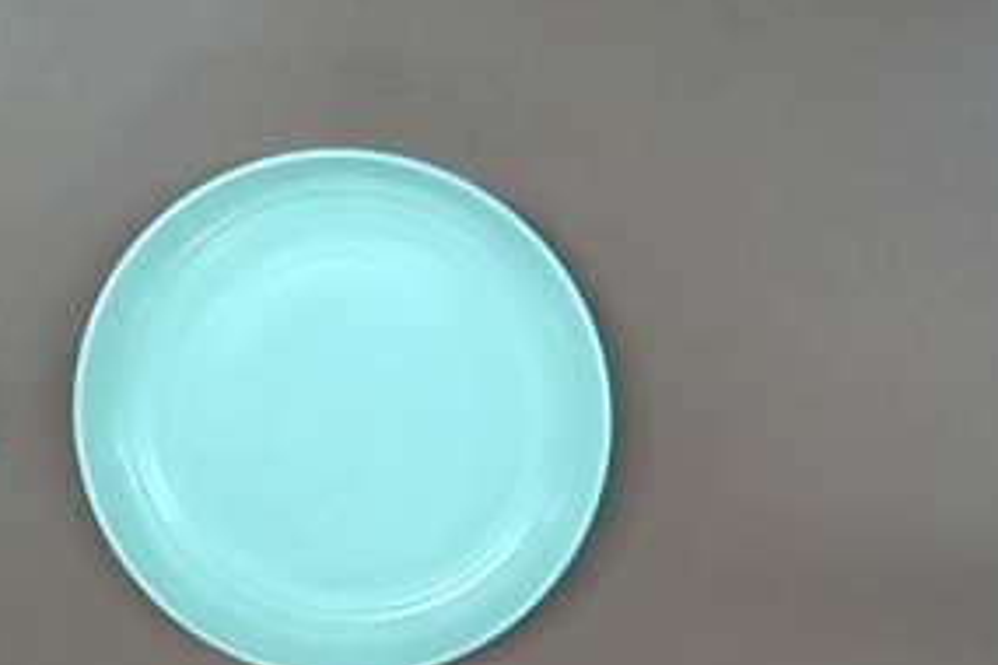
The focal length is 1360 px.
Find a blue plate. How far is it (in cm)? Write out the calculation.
Position in the image: (341, 386)
Edge pixels: (75, 416), (611, 416)
Size in the image = 611 − 75 = 536 px
Real size ≈ 19.9 cm
Depth = focal length × real size / size in the image = 1360 × 19.9 / 536 = 50.5 cm
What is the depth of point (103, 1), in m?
0.498
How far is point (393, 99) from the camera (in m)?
0.503
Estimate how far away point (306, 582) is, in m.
0.534
